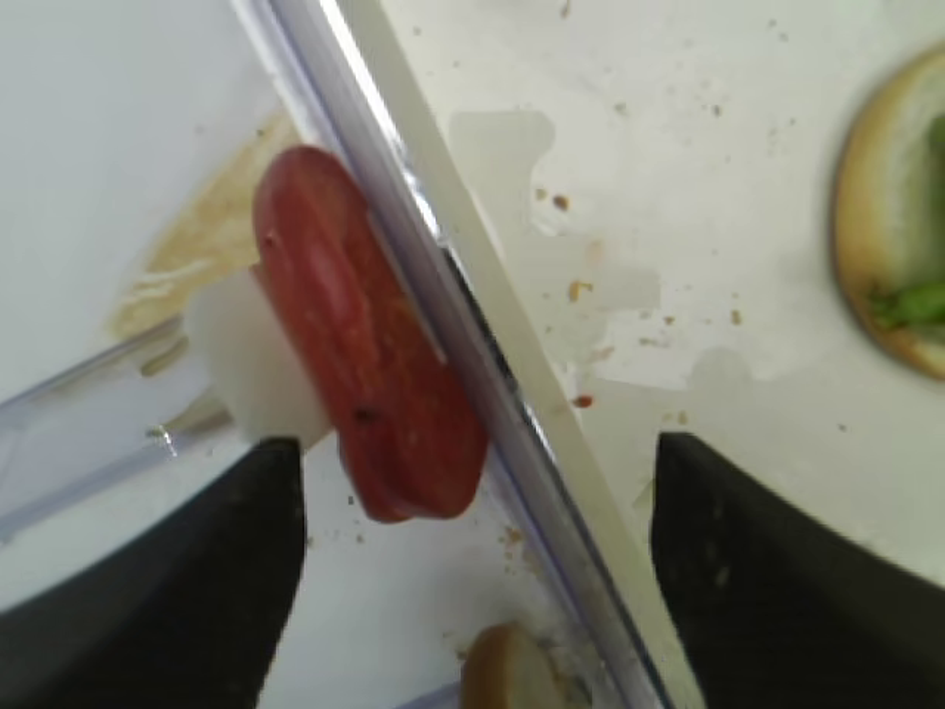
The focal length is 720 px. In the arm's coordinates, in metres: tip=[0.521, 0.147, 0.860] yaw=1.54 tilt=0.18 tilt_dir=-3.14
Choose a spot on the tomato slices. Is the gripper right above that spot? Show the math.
Tomato slices: at (368, 340)
Spot straight below the gripper: (477, 394)
Gap right in the image: about -0.023 m
Gap up in the image: about 0.018 m
Image right, in the arm's axes = (cos(yaw), sin(yaw)) = (cos(1.54), sin(1.54)) = (0.031, 1.000)
Image up, in the arm's axes = (-sin(yaw), cos(yaw)) = (-1.000, 0.031)
Move = gap right * image right + gap up * image up = -0.023 * (0.031, 1.000) + 0.018 * (-1.000, 0.031) = (-0.019, -0.022) m
Goal = tip + move = (0.521, 0.147) + (-0.019, -0.022) = (0.502, 0.125) m
Length of the move = sqrt((-0.019)^2 + (-0.022)^2) = 0.029 m
Lined up (within 0.02 m)? 0.029 >= 0.02, so no
